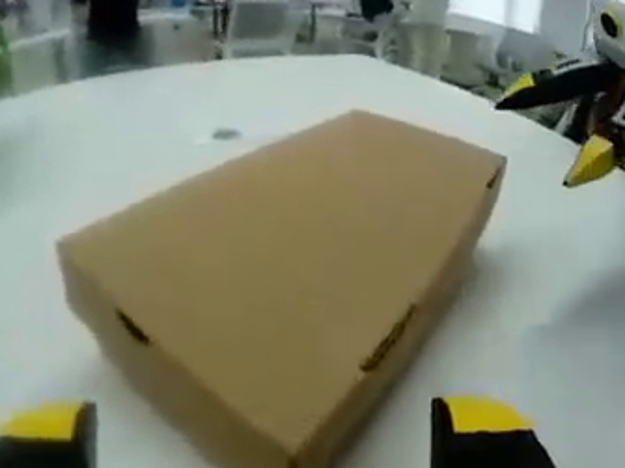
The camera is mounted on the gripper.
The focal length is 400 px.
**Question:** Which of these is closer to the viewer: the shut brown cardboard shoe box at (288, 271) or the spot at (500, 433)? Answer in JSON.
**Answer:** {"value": "spot at (500, 433)"}

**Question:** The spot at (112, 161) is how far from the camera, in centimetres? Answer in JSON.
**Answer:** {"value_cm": 45.1}

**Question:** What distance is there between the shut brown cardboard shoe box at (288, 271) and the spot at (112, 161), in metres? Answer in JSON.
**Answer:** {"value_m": 0.386}

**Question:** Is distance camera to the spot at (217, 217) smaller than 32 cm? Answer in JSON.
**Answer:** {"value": true}

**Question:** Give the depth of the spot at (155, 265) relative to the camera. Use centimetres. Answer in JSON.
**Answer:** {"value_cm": 16.4}

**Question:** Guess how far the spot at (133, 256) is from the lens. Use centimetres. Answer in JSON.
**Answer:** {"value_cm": 16.7}

